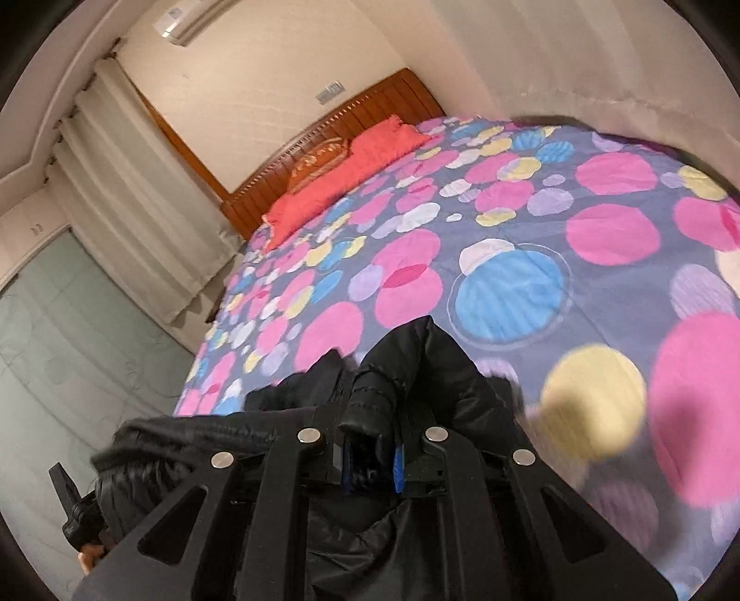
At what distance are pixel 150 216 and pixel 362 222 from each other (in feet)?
5.754

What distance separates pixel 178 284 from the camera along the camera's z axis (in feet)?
5.902

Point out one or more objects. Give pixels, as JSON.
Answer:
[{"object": "bulky black padded jacket", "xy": [407, 369]}]

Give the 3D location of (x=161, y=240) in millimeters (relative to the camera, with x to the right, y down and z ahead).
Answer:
(-1526, -506, 1571)

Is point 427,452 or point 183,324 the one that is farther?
point 183,324

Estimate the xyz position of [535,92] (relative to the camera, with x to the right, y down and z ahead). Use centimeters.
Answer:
(38.0, -51.3, 43.3)

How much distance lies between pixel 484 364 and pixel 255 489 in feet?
0.843

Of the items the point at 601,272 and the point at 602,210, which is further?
the point at 602,210

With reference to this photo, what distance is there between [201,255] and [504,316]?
79.74 inches

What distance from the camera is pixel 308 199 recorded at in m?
1.205

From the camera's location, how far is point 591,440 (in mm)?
156

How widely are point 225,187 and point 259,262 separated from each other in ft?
2.493

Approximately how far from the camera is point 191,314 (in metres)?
2.072

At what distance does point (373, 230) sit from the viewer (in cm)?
66.7

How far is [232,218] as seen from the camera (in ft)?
5.289

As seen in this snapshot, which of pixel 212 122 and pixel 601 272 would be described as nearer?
pixel 601 272

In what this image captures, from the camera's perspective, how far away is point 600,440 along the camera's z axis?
15.1 cm

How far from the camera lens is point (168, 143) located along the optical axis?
123.5 centimetres
